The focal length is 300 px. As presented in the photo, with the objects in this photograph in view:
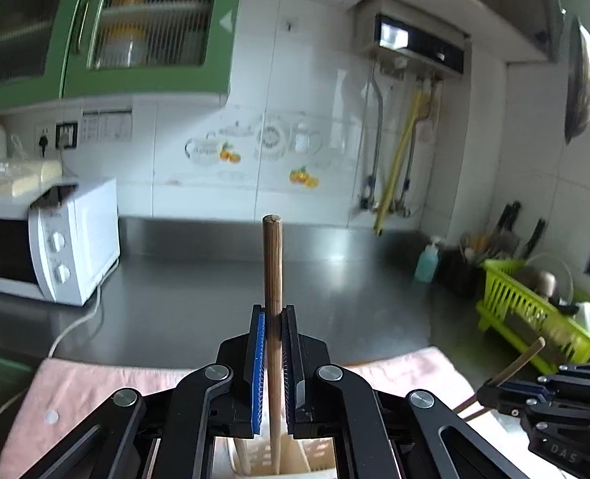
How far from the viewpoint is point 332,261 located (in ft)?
3.44

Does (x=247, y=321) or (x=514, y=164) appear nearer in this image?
(x=247, y=321)

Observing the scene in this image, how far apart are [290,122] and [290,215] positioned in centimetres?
30.5

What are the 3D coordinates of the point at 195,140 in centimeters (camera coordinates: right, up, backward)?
(-29.7, 29.9, -82.6)

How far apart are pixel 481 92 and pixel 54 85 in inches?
49.70

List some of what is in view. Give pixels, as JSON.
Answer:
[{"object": "wall-mounted water heater", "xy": [417, 41]}]

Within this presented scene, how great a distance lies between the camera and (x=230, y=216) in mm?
938

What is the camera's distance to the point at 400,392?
46.0cm

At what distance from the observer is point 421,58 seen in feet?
2.32

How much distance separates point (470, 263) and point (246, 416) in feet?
3.40

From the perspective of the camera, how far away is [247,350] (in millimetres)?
86

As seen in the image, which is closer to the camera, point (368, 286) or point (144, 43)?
point (144, 43)

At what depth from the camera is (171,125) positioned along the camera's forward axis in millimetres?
788

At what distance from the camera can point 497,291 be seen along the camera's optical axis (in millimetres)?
661

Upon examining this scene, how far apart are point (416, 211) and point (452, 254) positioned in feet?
0.74

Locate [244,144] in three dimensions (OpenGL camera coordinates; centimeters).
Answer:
(-15.2, 29.0, -86.9)

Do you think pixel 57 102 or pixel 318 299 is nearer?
pixel 57 102

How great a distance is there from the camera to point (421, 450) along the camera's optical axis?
49 mm
